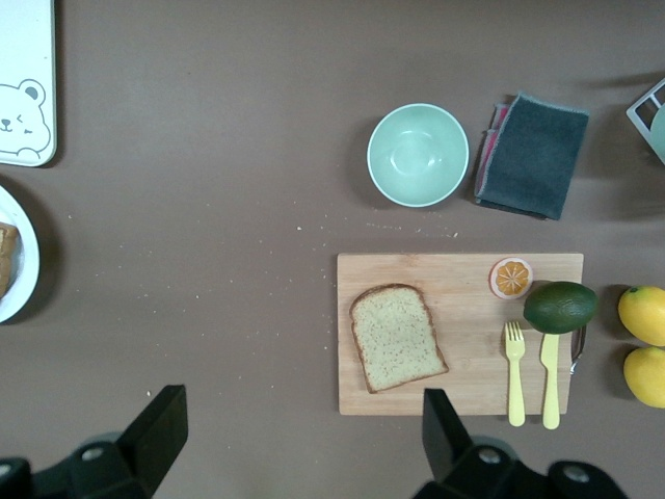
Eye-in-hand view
Distance of the point at <218, 351> from the lens?
approx. 58.3 cm
Find the depth of the point at <285, 394>.
approx. 59.3 cm
Say the depth of the point at <295, 394>.
approx. 59.3 cm
distance camera the point at <570, 266>
approx. 53.4 cm
Tell me the distance from the viewpoint to the point at <584, 446>.
approx. 59.4 cm
Calculate the distance from the point at <285, 394> to the point at <218, 351>.
approx. 11.6 cm
How far does the camera sit from the point at <289, 172>?
approx. 53.5 cm
Estimate the distance between the camera and the point at <480, 271>.
approx. 53.9 cm
